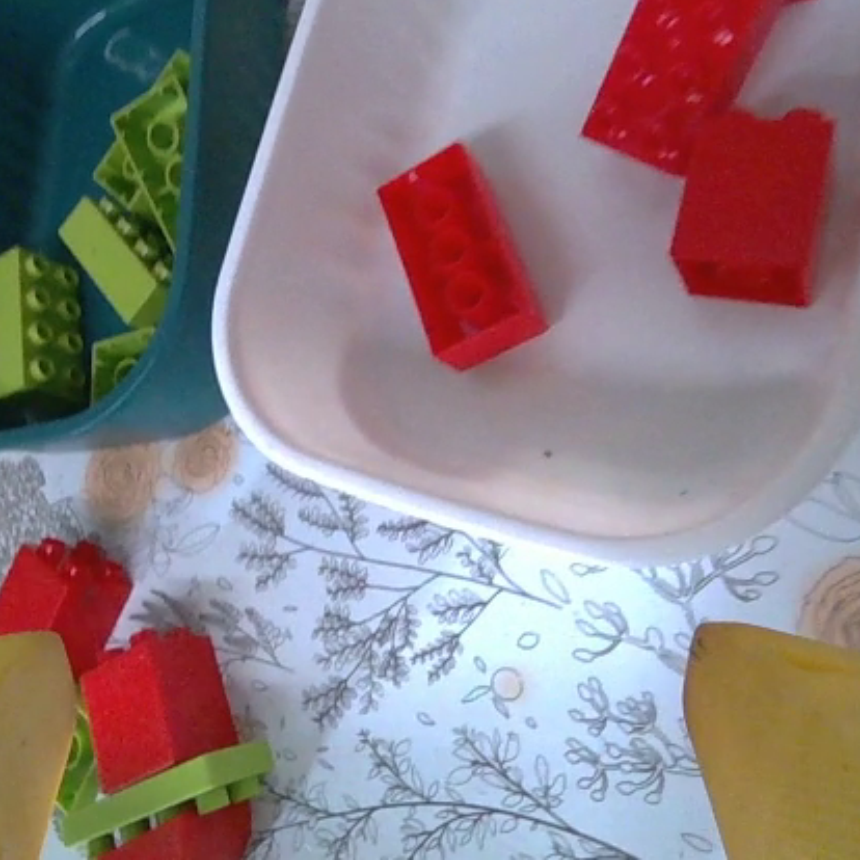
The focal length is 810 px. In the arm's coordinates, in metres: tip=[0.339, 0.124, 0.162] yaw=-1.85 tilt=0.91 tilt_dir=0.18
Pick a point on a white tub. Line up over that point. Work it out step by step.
White tub: pixel (572, 464)
Spot straight below the gripper: (652, 653)
Gap right in the image ~ -0.015 m
Gap up in the image ~ 0.053 m
Image right, in the arm's axes = (cos(yaw), sin(yaw)) = (cos(-1.85), sin(-1.85)) = (-0.276, -0.961)
Image up, in the arm's axes = (-sin(yaw), cos(yaw)) = (0.961, -0.276)
Move = gap right * image right + gap up * image up = -0.015 * (-0.276, -0.961) + 0.053 * (0.961, -0.276) = (0.055, 0.000) m
New position = tip + move = (0.339, 0.124) + (0.055, 0.000) = (0.394, 0.124) m
Length of the move = sqrt(0.055**2 + 0.000**2) = 0.055 m
Lined up before the move (within 0.02 m)? 0.055 >= 0.02, so no
